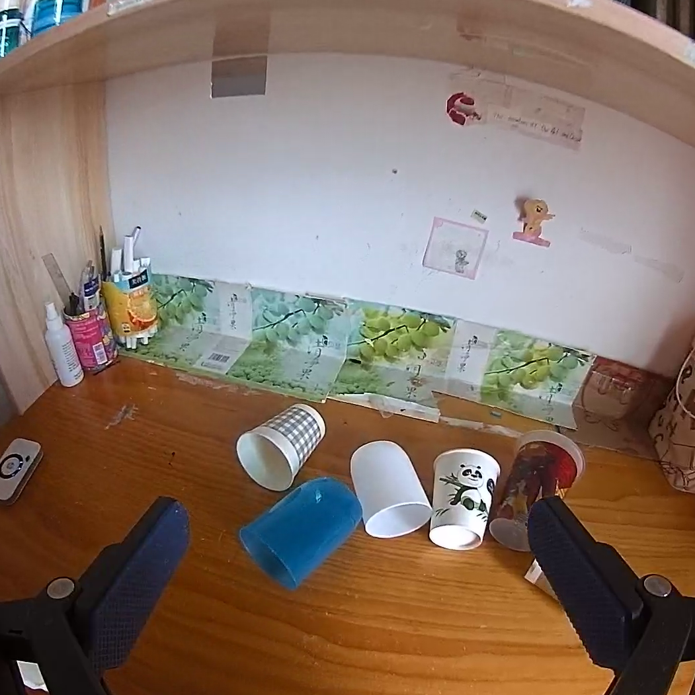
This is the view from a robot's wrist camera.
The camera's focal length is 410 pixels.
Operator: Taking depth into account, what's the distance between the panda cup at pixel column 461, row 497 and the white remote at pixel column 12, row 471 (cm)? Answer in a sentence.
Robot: Between the panda cup at pixel column 461, row 497 and the white remote at pixel column 12, row 471, the distance is 52.1 cm.
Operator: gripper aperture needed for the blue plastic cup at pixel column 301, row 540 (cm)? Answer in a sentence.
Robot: In reality, the blue plastic cup at pixel column 301, row 540 is 6.7 cm wide.
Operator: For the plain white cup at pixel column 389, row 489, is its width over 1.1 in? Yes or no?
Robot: yes
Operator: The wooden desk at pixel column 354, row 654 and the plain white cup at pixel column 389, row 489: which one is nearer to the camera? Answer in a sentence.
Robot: Of the wooden desk at pixel column 354, row 654 and the plain white cup at pixel column 389, row 489, nearest the camera position is the wooden desk.
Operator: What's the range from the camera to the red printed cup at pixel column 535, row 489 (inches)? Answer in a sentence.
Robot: In camera coordinates, the red printed cup at pixel column 535, row 489 has a depth of 14.6 in.
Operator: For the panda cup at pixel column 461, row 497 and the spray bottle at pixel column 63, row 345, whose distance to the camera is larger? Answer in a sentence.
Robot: Depth comparison of the panda cup at pixel column 461, row 497 and the spray bottle at pixel column 63, row 345: the farther is the spray bottle.
